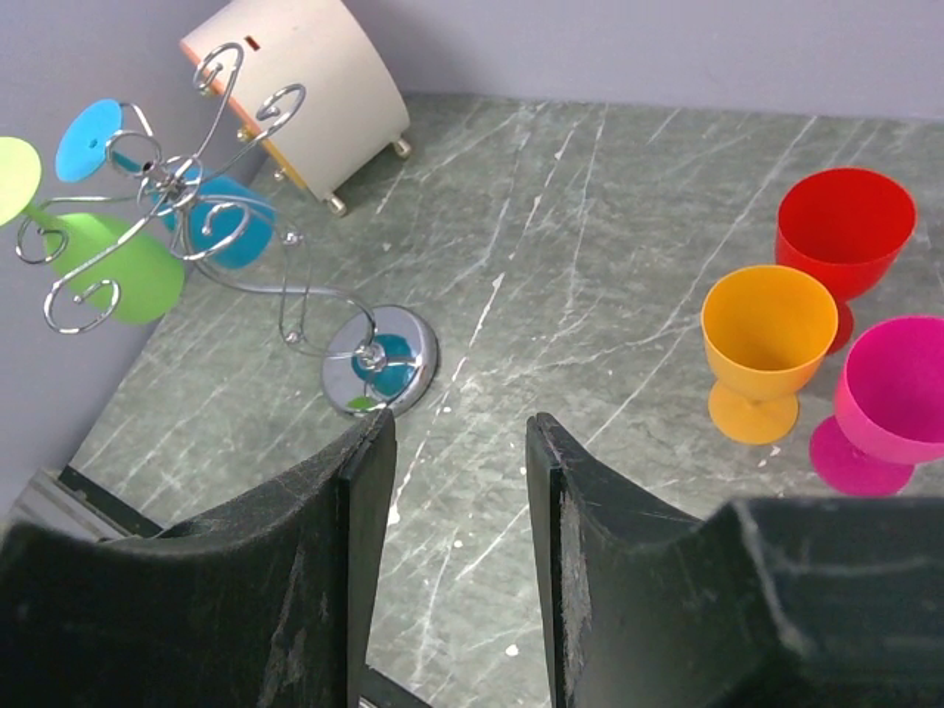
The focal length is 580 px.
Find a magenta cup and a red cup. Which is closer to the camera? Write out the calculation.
Magenta cup: pixel (882, 431), depth ≈ 33.4 cm
Red cup: pixel (847, 220), depth ≈ 44.1 cm
Comparison: 33.4 < 44.1
Closer: magenta cup
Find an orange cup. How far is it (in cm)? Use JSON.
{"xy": [769, 316], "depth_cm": 43.6}
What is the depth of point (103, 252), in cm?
44.8
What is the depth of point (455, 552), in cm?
55.8
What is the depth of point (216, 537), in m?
0.070
